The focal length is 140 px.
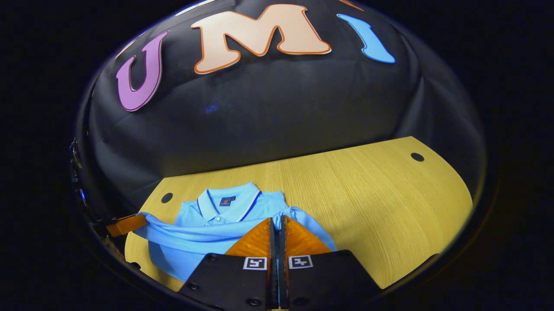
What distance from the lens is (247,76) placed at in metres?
0.263

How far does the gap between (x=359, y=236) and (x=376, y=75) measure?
0.485 meters

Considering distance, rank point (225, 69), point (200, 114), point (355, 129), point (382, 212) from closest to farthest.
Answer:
1. point (382, 212)
2. point (225, 69)
3. point (200, 114)
4. point (355, 129)

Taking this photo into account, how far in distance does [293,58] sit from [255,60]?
0.091 m

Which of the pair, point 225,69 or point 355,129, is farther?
point 355,129

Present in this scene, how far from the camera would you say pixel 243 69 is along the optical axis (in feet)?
0.821

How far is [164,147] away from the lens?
0.333 m

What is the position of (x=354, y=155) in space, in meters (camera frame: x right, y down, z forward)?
(0.219, -0.011, 0.355)

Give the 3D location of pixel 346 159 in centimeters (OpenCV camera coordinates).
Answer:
(18.8, 0.0, 34.8)

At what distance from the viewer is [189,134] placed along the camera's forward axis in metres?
0.325

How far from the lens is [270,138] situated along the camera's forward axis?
36.6 cm

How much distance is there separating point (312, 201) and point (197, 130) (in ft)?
1.127

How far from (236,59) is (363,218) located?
45.1 centimetres

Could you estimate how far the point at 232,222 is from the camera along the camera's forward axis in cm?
24.2

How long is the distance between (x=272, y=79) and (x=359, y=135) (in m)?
0.325

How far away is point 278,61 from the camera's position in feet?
0.813

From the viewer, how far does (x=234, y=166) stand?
41.0 centimetres

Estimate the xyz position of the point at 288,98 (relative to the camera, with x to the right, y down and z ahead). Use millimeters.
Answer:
(26, -166, 307)

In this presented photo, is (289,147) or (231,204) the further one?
(289,147)

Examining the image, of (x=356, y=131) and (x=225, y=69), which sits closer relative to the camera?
(x=225, y=69)

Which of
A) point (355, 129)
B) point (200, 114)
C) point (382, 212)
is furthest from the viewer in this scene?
point (355, 129)

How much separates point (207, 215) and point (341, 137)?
43.1 centimetres

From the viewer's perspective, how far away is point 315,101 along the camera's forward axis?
318 millimetres
